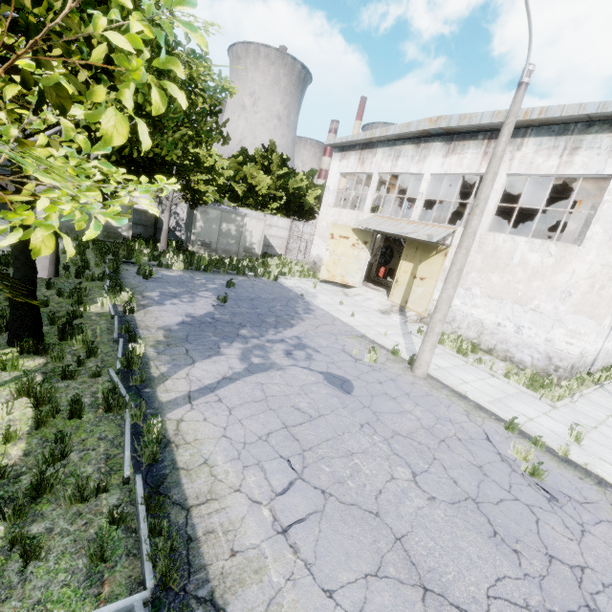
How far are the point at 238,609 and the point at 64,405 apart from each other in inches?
171

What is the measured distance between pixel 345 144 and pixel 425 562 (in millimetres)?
24370

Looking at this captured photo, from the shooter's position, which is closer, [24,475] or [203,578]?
[203,578]

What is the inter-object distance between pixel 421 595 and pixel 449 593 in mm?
411

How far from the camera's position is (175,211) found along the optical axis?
23500mm

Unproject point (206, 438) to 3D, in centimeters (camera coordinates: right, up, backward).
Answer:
(-175, -231, -535)

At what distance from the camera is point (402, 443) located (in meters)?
6.47

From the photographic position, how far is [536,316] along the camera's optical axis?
1282 centimetres

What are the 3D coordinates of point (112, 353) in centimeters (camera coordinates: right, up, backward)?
(-457, -112, -723)

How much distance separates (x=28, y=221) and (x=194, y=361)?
569 centimetres

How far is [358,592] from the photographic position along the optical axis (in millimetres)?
3598

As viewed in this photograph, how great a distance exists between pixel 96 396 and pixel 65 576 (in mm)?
3169

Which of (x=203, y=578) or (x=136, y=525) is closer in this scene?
(x=203, y=578)

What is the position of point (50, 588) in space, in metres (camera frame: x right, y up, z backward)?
(-2.52, -2.78, -3.01)

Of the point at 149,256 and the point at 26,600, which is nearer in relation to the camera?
the point at 26,600

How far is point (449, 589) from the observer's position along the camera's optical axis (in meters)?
3.86

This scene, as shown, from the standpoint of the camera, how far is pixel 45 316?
8.20m

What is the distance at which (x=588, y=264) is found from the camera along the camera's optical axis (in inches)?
455

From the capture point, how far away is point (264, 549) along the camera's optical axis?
3.82m

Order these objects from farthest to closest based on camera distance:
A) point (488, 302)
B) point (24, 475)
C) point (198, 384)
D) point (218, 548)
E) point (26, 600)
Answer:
point (488, 302)
point (198, 384)
point (24, 475)
point (218, 548)
point (26, 600)

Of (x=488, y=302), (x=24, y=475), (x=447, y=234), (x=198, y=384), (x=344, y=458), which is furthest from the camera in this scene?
(x=447, y=234)

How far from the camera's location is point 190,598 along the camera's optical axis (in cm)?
319

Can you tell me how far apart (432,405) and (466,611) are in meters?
5.00
